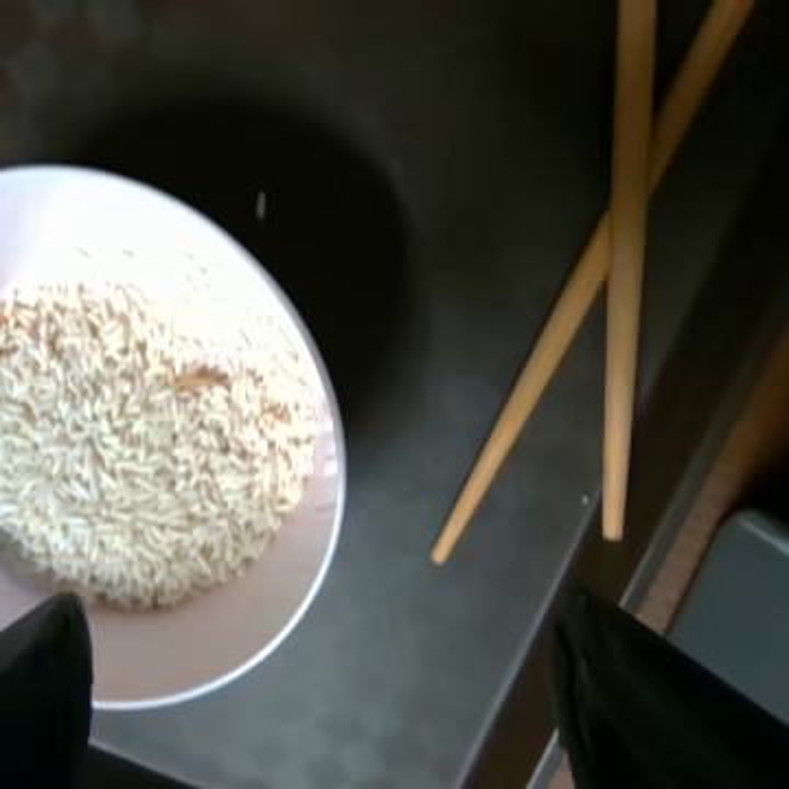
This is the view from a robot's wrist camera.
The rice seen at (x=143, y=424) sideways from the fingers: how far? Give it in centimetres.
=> left by 4
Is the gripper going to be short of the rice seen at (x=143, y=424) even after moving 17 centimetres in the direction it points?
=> no
